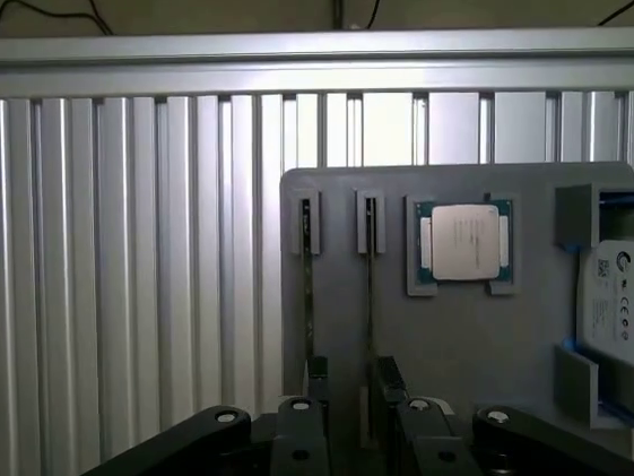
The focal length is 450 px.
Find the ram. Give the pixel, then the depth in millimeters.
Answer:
[371,301], 263 millimeters

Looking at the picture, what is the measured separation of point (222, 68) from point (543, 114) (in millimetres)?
197

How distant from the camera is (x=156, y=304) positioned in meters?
0.28

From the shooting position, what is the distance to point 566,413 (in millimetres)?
263

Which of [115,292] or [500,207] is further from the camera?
[115,292]

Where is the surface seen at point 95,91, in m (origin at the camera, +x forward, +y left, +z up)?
(0.275, 0.139, 0.092)

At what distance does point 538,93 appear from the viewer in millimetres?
265

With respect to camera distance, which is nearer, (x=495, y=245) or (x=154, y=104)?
(x=495, y=245)

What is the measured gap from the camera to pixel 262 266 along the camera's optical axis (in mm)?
274

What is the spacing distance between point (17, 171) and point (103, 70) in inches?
3.32

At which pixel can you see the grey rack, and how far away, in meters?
[461, 347], 0.265 meters

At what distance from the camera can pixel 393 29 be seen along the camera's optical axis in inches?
10.35

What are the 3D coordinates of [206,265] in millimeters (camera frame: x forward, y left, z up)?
(275, 69, -17)

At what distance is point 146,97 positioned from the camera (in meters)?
0.27

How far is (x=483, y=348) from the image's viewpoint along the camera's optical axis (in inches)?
10.41

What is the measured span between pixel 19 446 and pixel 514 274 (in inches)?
12.83

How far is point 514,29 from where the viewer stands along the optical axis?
10.33 inches

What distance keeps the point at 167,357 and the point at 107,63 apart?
0.19 meters
